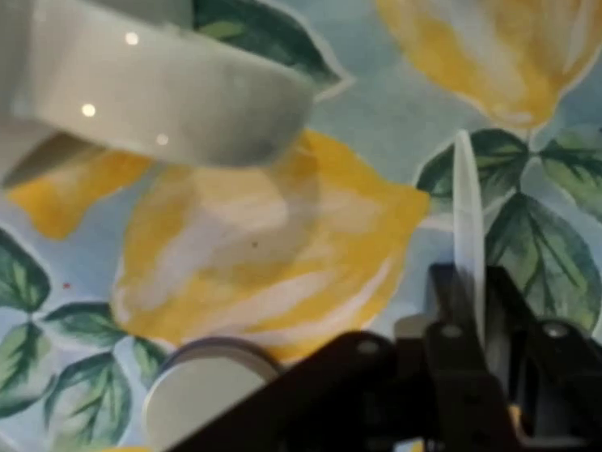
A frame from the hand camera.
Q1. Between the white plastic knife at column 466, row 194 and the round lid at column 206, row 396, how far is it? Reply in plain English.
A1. The distance from the round lid at column 206, row 396 to the white plastic knife at column 466, row 194 is 8.6 cm.

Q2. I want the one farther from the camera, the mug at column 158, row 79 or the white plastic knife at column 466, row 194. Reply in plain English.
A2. When the mug at column 158, row 79 and the white plastic knife at column 466, row 194 are compared by camera distance, the farther is the white plastic knife.

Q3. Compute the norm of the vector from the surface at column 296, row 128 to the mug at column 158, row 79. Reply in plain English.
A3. A string stretched from the surface at column 296, row 128 to the mug at column 158, row 79 would measure 2.7 cm.

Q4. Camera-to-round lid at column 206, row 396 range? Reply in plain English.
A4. Relative to the camera, the round lid at column 206, row 396 sits at a depth of 10.0 cm.

